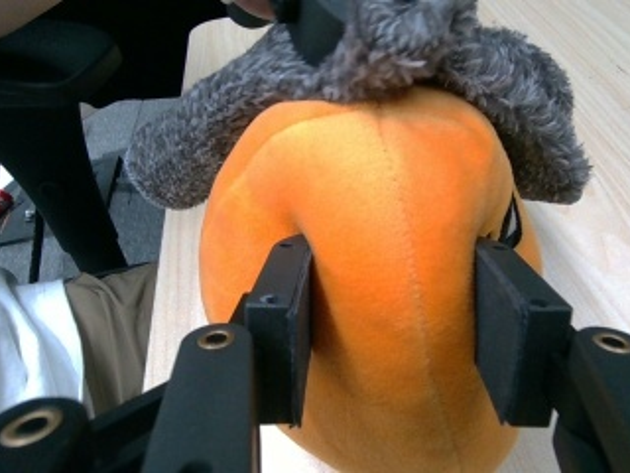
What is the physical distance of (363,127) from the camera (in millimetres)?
89

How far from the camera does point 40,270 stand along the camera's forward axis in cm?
119.2

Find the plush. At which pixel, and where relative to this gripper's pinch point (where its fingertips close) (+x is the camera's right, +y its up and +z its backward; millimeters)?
(392, 198), offset (-2, 14, 28)

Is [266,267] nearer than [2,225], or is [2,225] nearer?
[266,267]

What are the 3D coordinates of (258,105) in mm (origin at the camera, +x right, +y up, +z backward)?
(-17, 41, -134)

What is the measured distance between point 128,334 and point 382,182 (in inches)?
11.80

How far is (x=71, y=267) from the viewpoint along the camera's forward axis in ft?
3.878

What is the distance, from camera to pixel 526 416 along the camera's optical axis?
0.073 metres

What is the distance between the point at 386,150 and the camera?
0.085 meters

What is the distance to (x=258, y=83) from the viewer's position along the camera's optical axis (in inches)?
4.84

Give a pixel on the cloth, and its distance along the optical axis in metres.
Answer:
(402,48), 0.098 metres

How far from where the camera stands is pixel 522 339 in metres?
0.068

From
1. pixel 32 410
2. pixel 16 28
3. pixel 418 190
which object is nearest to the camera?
pixel 32 410

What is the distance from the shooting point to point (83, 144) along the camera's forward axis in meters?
0.428

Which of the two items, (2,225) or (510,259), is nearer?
(510,259)

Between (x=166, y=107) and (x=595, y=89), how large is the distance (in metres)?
1.557

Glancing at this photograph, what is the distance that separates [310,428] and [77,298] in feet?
0.952

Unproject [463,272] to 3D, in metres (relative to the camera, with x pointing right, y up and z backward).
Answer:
(0.031, -0.008, -0.087)

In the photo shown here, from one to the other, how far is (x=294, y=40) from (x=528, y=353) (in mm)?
91
